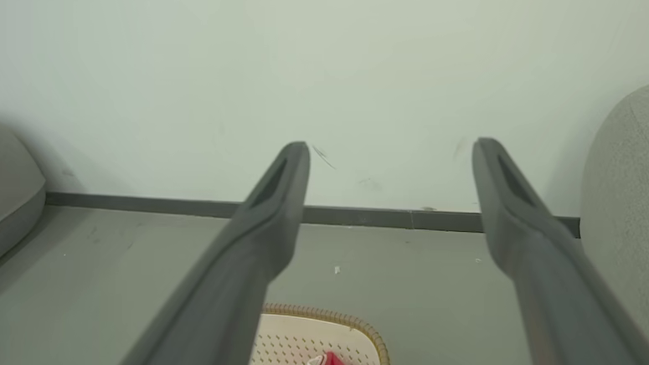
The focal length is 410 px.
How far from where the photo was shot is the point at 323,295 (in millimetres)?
713

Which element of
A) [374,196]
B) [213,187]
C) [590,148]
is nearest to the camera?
[590,148]

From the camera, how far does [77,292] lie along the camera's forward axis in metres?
0.878

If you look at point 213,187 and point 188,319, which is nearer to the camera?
point 188,319

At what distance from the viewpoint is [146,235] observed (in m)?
0.980

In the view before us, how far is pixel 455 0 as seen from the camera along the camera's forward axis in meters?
0.490

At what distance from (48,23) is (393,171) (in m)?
0.696

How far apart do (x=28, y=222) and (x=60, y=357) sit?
0.396 meters

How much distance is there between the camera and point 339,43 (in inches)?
23.33

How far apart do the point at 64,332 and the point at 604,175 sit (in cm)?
88.9

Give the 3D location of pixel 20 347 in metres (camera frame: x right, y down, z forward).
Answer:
(-0.531, 0.289, 0.794)

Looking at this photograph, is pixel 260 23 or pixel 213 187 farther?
pixel 213 187

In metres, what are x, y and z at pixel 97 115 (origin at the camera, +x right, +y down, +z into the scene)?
(-0.472, -0.140, 0.904)

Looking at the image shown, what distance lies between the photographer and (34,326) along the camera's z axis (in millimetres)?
830

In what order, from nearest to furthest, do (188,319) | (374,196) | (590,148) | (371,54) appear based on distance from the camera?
(188,319)
(590,148)
(371,54)
(374,196)

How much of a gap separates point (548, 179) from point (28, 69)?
1.025 m

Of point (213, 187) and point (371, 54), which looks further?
point (213, 187)

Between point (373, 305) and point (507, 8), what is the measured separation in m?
0.476

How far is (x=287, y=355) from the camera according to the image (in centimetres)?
56.5

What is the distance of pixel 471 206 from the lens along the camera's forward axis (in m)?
0.692

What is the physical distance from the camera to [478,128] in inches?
23.24

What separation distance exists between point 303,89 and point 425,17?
0.233 meters

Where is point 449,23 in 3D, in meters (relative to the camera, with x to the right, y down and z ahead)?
(0.163, -0.207, 0.511)
